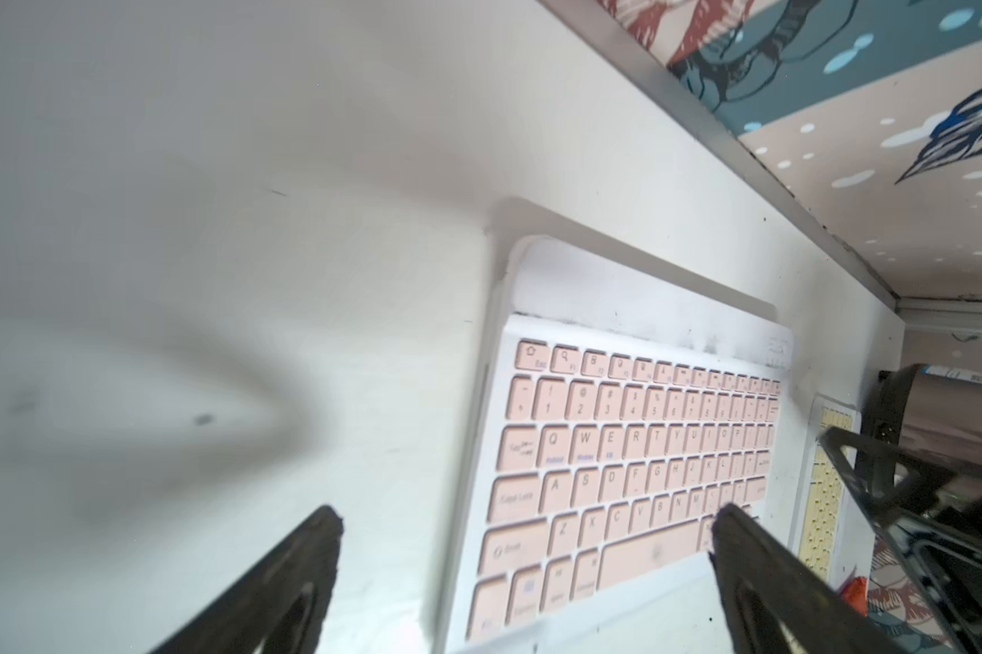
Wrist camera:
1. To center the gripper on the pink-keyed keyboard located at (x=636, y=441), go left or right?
right
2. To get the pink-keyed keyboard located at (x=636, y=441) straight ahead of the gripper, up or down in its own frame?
down
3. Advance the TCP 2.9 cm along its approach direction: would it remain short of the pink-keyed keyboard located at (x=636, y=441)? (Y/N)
Y
